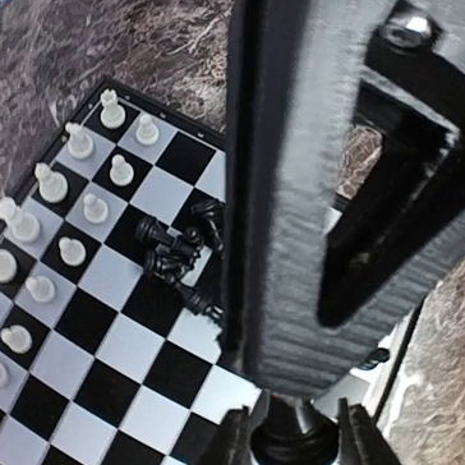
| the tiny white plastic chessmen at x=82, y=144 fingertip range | 23.5 cm |
